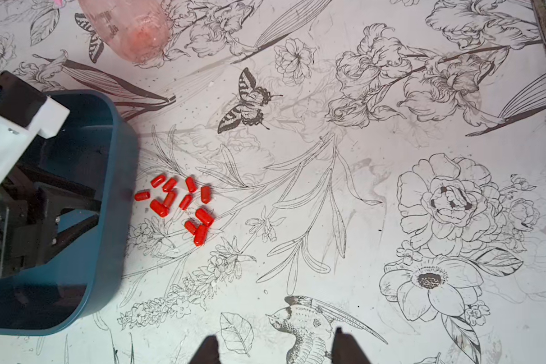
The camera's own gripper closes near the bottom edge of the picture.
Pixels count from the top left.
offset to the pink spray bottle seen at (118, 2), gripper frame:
188 mm left, 102 mm up, 339 mm forward.
